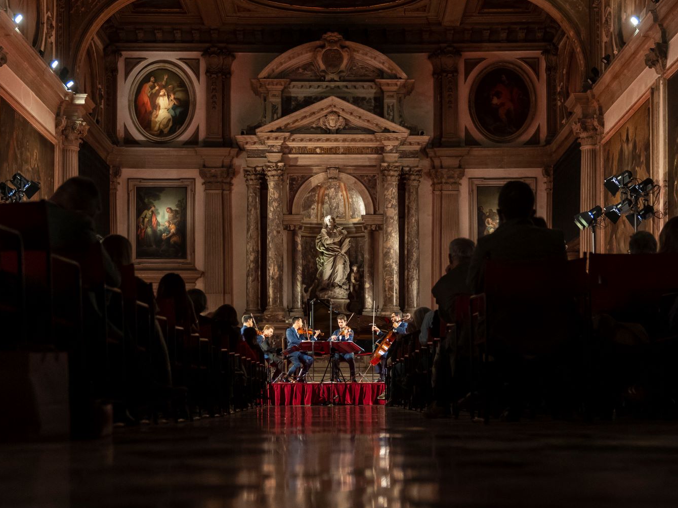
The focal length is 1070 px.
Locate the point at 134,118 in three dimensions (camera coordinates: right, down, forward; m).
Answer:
(-4.21, -2.80, 21.97)

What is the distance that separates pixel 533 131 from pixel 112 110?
340 inches

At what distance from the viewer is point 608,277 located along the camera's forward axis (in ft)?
18.4

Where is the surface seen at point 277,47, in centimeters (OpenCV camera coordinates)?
(-129, -429, 2213)

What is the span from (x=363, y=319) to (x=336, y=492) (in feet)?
64.8

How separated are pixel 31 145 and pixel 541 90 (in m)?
11.0

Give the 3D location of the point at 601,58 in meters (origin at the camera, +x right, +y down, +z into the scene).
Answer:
(4.10, -3.06, 16.76)

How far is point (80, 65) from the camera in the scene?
18085mm

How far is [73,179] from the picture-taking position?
5.02 m

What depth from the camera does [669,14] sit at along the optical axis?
13.0 metres

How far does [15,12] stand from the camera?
47.8ft

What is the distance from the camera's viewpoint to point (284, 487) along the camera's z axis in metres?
1.85

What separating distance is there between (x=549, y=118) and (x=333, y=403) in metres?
9.25

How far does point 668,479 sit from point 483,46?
20.7 meters

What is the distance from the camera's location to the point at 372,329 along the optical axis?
20.8 m

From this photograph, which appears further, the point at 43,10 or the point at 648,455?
the point at 43,10

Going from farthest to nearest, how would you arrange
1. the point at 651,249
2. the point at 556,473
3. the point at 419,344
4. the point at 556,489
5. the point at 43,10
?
the point at 43,10 > the point at 419,344 > the point at 651,249 > the point at 556,473 > the point at 556,489

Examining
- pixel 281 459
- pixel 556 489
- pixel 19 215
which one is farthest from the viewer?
pixel 19 215

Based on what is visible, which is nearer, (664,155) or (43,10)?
(664,155)

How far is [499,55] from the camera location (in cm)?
2207

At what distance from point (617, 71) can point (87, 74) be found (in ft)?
33.5

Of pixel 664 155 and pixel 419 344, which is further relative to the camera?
pixel 664 155

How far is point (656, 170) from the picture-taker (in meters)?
13.6
